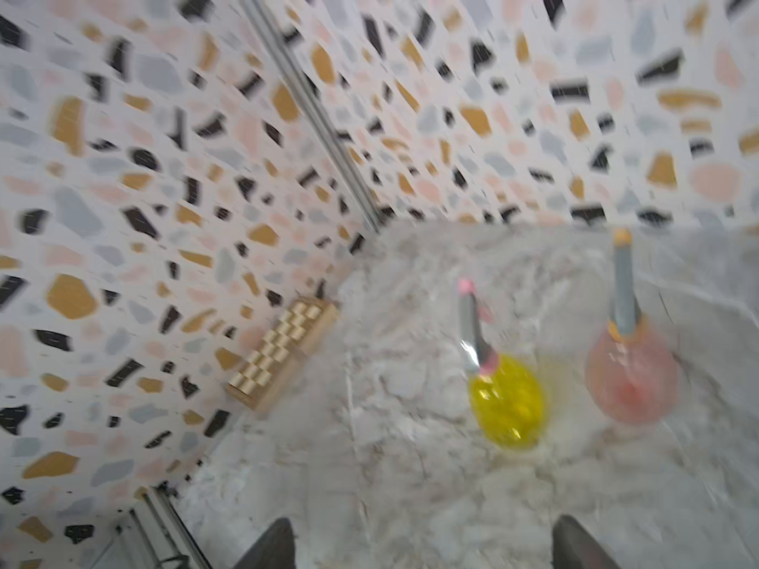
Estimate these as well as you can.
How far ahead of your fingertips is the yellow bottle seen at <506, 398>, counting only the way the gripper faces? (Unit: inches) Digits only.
10.1
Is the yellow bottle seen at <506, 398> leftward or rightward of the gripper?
right
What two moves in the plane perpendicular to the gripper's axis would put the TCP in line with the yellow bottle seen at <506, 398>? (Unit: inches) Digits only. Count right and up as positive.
3.3, -5.9
